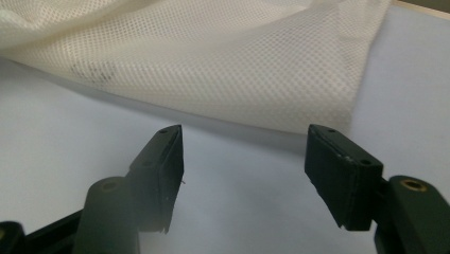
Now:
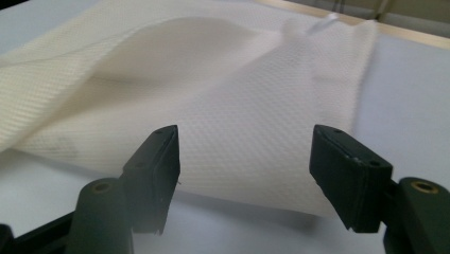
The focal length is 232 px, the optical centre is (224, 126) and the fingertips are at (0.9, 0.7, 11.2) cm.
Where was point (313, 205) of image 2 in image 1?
[326, 120]
